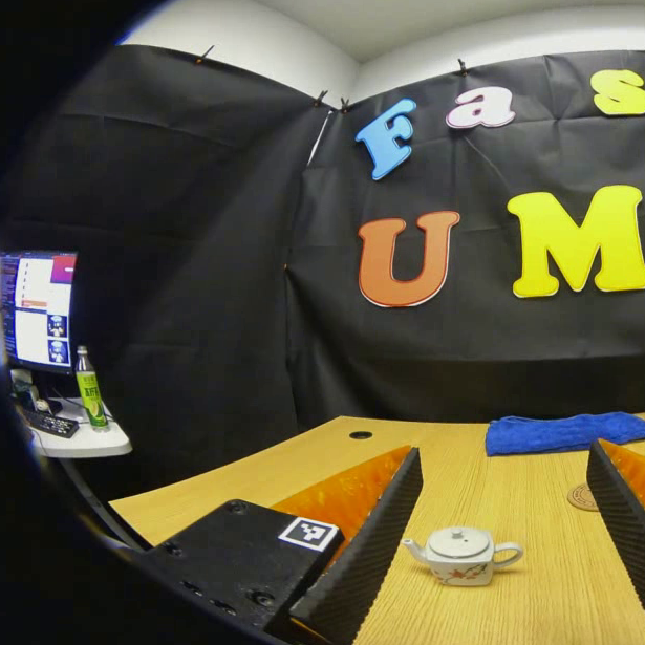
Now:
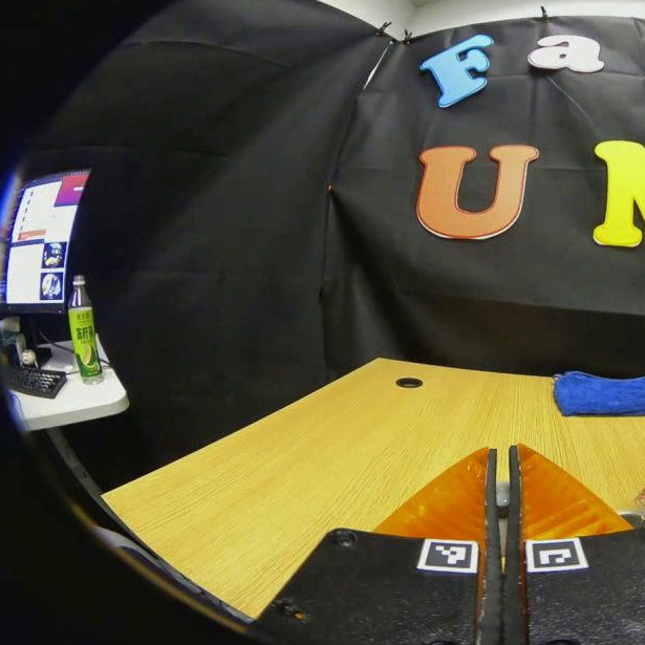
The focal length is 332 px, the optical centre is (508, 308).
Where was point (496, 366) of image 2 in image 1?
[443, 417]
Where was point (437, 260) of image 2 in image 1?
[380, 328]
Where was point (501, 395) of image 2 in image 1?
[439, 442]
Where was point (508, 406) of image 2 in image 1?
[441, 450]
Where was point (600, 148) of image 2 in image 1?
[512, 204]
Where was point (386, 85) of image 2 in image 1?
[327, 160]
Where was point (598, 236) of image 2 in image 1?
[517, 290]
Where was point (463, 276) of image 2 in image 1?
[402, 338]
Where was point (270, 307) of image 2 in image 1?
[245, 375]
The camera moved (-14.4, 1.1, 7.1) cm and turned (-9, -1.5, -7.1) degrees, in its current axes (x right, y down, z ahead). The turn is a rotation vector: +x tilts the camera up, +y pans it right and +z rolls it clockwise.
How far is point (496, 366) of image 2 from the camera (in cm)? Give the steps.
Same point in image 1: (443, 417)
Lens distortion: too large to triangulate
Estimated depth ≈ 75.6 cm
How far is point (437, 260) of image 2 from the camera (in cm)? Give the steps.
Same point in image 1: (380, 328)
Lens distortion: too large to triangulate
Estimated depth ≈ 76.2 cm
